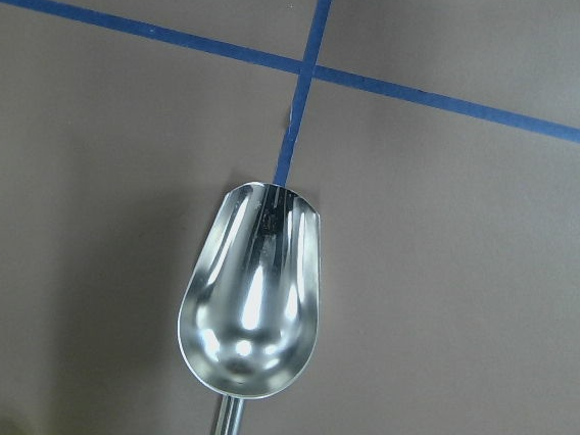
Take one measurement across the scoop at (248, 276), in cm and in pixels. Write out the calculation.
True size ≈ 15.1 cm
Opposite edges: (246, 399), (251, 182)
Size in pixels = √((251 - 246)² + (399 - 182)²) = 217 px
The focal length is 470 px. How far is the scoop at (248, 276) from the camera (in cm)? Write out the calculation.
Distance = focal length × true size / size in pixels = 470 × 15.1 / 217 = 32.7 cm
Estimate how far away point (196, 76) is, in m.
0.350
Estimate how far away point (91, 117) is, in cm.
35.1
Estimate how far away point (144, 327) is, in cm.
36.3
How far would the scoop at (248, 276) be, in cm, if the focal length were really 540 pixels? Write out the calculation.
Distance = focal length × true size / size in pixels = 540 × 15.1 / 217 = 37.6 cm
